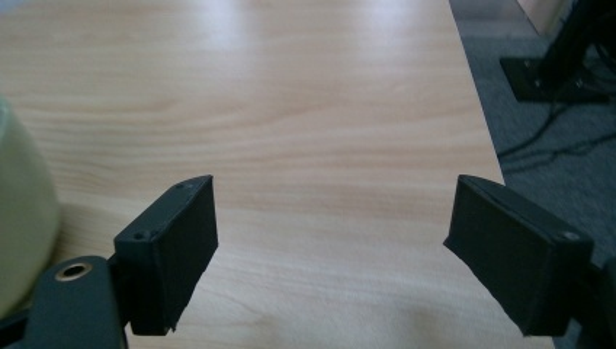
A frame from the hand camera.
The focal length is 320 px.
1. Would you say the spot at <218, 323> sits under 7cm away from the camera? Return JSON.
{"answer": false}
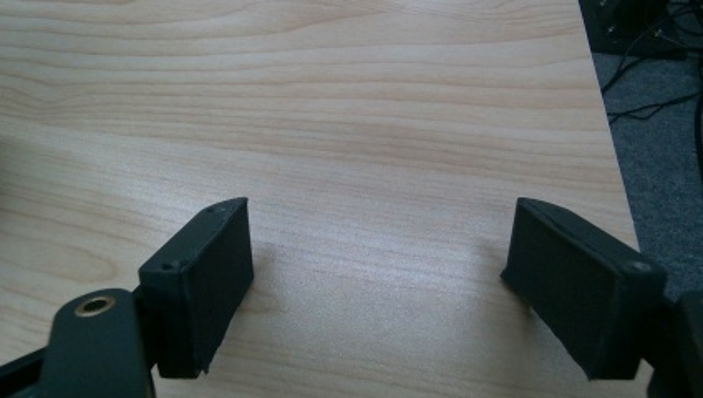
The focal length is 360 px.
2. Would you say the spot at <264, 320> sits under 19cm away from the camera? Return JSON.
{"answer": true}
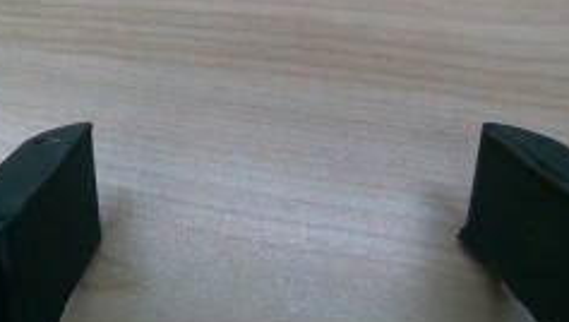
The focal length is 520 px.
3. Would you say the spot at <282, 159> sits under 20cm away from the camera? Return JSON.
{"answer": true}
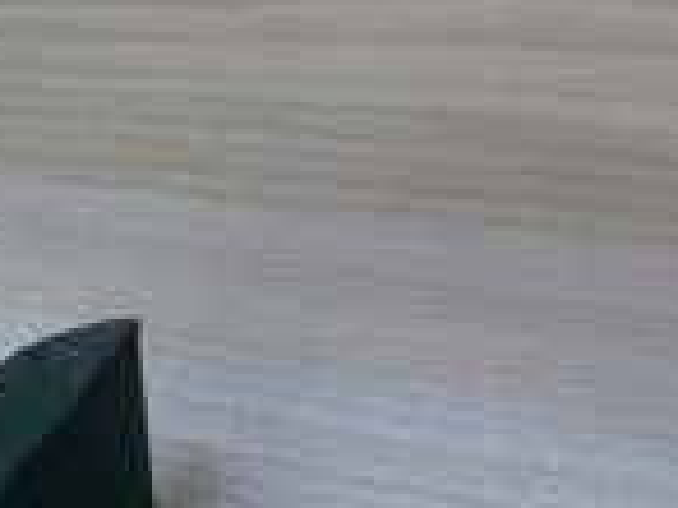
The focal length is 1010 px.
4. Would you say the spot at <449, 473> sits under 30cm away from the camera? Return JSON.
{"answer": true}
